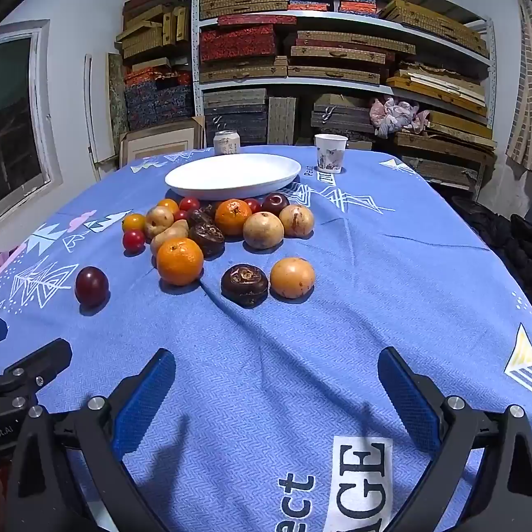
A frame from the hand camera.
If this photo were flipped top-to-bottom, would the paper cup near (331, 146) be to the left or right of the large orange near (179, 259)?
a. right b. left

a.

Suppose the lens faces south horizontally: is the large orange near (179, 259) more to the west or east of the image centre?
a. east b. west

a.

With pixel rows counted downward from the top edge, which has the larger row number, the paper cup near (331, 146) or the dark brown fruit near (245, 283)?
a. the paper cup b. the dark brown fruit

b.

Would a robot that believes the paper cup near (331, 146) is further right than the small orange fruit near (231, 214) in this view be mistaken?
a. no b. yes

a.

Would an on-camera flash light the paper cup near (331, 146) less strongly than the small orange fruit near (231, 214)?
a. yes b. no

a.

